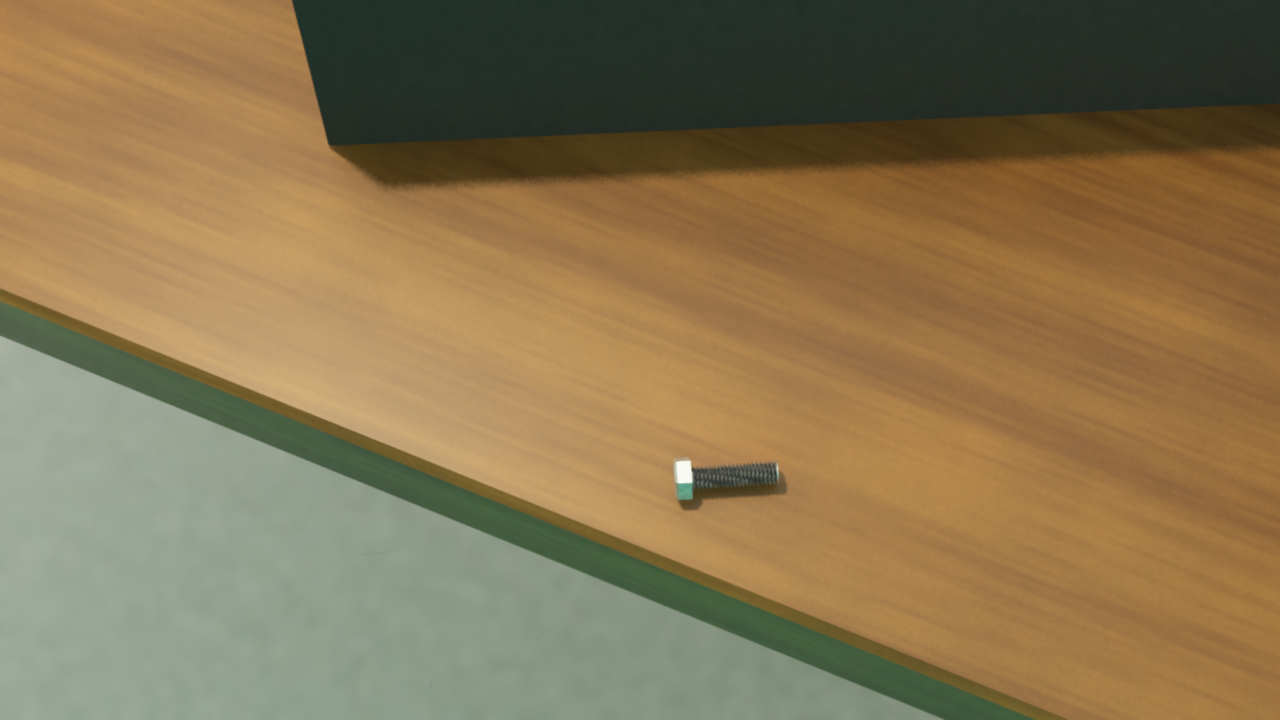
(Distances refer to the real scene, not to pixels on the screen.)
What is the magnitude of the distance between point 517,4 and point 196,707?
68.6cm

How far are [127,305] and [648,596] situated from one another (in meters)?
0.12

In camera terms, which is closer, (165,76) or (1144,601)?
(1144,601)

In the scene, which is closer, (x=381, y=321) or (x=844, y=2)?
(x=844, y=2)

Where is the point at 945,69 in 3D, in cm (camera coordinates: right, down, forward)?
(6.3, -6.0, 53.0)

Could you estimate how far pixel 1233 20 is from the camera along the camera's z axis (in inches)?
20.35

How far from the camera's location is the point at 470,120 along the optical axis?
1.776ft

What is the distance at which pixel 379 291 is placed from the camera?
538 mm

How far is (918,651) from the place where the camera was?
50.9 cm

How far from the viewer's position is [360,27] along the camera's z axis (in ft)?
1.65

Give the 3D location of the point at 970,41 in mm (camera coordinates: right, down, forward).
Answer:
(67, -64, 520)

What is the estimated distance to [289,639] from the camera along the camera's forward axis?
1134mm

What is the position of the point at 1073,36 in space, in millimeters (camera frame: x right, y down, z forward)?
(88, -65, 520)

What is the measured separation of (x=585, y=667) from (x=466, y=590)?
0.06m

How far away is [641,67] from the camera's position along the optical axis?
1.716 ft

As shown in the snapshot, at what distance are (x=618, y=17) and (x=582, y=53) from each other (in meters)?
0.02

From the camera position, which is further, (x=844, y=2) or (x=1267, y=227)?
(x=1267, y=227)

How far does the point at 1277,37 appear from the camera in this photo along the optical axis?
1.721 feet

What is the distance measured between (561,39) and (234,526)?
67.9 cm

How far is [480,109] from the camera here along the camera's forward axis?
537mm

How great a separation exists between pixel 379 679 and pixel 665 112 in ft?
2.06
